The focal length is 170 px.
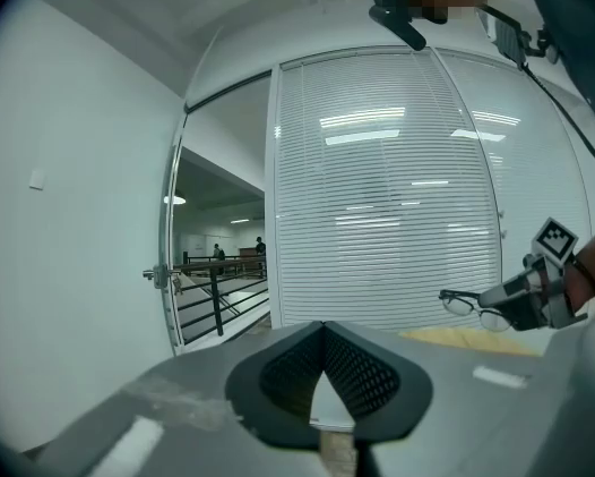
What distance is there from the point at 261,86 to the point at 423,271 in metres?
2.24

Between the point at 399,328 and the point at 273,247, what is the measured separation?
2.270ft

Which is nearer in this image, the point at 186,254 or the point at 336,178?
the point at 336,178

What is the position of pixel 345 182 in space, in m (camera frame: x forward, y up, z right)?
(0.737, 0.255, 0.218)

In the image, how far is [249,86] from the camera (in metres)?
1.01

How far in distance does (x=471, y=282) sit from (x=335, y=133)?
974mm

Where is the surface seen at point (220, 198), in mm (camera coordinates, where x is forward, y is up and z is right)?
(4771, 1143, -2287)

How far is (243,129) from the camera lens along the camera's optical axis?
2.22 metres

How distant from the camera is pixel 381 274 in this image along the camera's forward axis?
0.68 meters

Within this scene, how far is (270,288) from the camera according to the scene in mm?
811

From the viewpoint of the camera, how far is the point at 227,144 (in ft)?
6.55

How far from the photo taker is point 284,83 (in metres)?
0.86

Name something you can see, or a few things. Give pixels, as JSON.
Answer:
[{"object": "glasses", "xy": [465, 304]}]

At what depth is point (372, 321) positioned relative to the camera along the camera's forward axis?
677 mm

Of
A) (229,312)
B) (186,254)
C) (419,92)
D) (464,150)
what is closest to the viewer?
(464,150)

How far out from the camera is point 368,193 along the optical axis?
2.312 ft

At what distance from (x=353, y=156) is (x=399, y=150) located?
0.23 metres

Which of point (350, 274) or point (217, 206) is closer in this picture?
point (350, 274)
